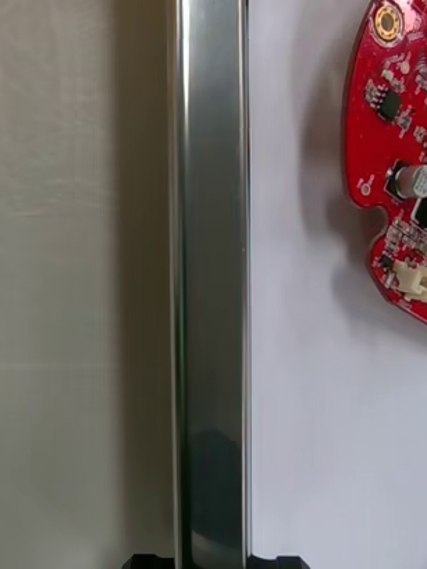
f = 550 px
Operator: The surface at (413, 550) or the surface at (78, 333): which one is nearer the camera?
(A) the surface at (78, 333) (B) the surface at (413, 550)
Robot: A
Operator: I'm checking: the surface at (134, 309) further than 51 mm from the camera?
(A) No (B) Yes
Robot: B
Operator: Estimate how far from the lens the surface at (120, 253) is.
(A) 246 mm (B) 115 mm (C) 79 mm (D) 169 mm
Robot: B
